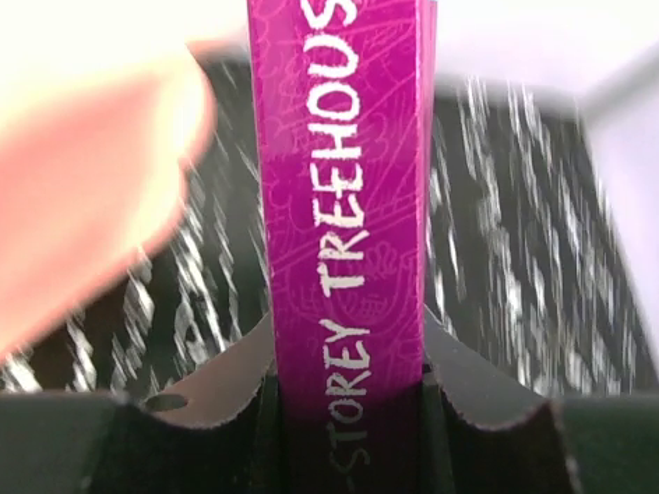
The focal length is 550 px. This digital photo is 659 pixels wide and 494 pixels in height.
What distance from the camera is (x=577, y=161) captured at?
0.949m

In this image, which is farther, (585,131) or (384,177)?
(585,131)

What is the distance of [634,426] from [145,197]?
59.6cm

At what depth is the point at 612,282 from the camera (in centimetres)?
87.2

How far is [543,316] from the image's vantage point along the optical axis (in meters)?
0.794

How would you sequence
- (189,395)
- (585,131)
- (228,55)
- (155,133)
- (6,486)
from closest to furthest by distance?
(6,486)
(189,395)
(155,133)
(228,55)
(585,131)

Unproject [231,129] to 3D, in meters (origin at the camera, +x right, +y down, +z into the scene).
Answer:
(-0.126, -0.153, 0.708)

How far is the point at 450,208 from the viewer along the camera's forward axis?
799 millimetres

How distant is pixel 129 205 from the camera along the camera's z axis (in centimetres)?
58.1

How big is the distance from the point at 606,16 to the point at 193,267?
0.629m

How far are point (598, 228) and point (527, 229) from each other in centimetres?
16.4

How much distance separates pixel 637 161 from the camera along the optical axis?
88.8 centimetres

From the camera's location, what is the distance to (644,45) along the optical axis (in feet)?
2.510

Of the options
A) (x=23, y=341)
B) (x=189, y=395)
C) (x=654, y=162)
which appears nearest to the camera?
(x=189, y=395)

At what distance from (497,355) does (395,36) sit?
5.6 cm

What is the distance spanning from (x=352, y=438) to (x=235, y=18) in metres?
0.659

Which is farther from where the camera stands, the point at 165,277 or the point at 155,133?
the point at 165,277

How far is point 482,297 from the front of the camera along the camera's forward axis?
2.505ft

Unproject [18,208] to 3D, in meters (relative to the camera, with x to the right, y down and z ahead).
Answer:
(-0.219, -0.028, 0.396)

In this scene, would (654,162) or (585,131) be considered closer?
(654,162)

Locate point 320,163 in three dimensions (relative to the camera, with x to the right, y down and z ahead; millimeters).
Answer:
(-1, -14, 92)

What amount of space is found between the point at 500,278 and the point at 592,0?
394 millimetres

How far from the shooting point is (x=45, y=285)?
54.0 cm
